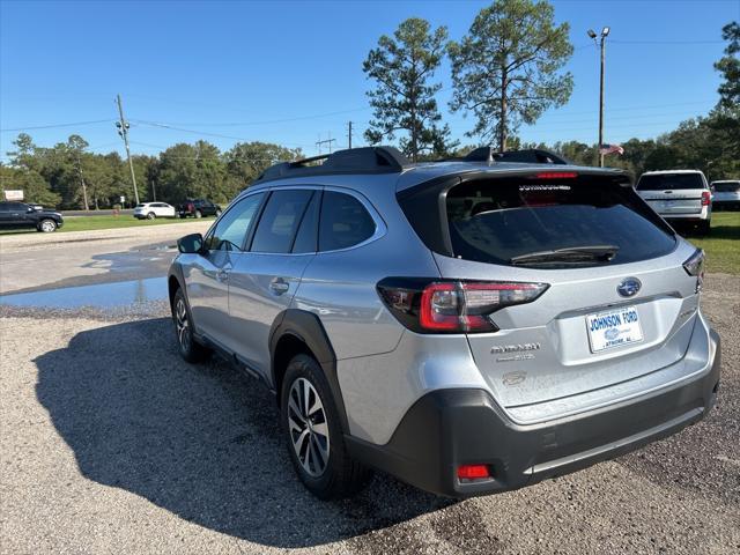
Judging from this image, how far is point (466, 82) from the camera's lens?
34.9 meters

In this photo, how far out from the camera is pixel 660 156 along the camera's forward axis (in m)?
77.1

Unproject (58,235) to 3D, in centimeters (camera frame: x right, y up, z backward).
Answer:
(-1506, 204, -2498)

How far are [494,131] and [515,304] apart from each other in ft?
115

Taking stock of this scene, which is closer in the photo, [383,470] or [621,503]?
[383,470]

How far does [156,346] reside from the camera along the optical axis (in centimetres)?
592

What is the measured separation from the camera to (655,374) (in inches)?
94.4

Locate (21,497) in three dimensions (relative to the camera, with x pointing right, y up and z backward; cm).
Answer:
(-198, -125, -294)

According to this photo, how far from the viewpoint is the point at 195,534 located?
2564 millimetres

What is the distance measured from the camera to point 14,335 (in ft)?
21.8

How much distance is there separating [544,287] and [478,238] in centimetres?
33

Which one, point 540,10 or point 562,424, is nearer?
point 562,424

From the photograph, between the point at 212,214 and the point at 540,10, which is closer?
the point at 540,10

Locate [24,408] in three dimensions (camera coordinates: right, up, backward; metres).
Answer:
(-2.85, -1.08, -4.27)

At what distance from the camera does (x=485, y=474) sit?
2037 millimetres

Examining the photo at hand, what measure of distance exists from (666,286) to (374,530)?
1.84 metres

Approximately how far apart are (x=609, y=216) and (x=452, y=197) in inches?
36.3

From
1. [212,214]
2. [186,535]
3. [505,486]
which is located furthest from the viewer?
[212,214]

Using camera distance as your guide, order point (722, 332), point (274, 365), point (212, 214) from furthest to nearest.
1. point (212, 214)
2. point (722, 332)
3. point (274, 365)

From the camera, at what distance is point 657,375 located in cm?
240

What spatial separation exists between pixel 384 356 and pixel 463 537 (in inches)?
40.5

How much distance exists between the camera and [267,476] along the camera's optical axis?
3.08 metres

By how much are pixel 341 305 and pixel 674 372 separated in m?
1.62
